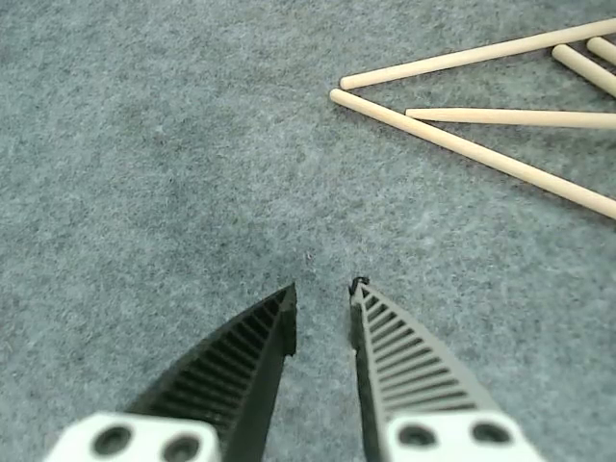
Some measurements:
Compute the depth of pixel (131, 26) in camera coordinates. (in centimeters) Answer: 23.6 centimeters
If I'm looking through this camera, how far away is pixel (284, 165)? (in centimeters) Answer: 19.0 centimeters
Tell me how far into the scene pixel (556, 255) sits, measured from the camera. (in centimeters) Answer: 15.4 centimeters
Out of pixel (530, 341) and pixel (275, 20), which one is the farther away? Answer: pixel (275, 20)
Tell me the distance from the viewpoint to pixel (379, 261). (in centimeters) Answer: 16.8 centimeters
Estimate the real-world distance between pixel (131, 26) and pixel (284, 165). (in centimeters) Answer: 12.7 centimeters
